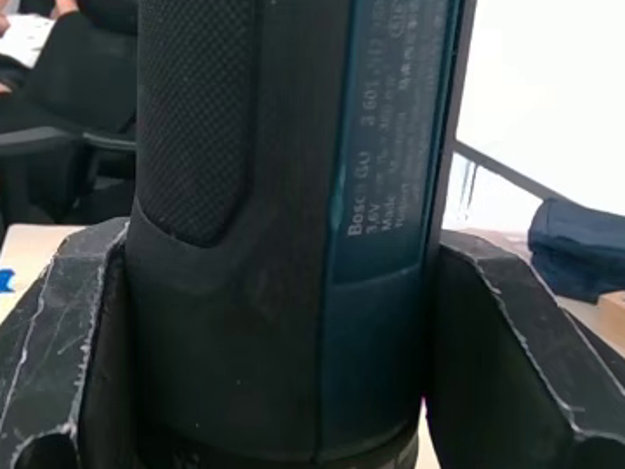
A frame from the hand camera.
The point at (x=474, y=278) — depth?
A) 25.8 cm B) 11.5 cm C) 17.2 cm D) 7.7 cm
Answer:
D
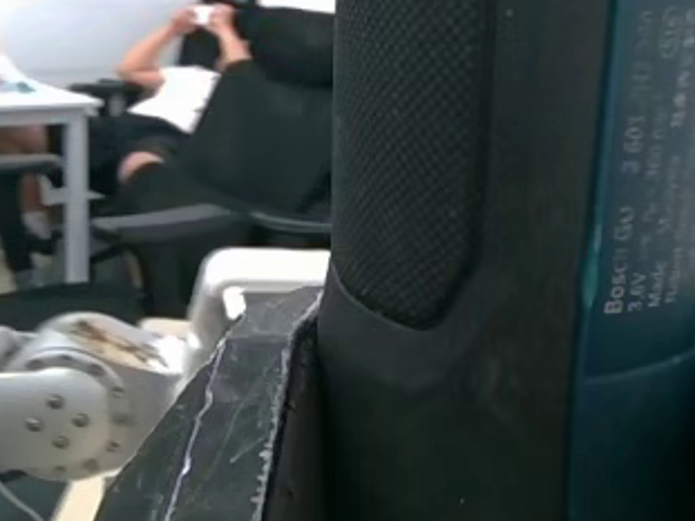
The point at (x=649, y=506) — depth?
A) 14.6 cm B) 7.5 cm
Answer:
B
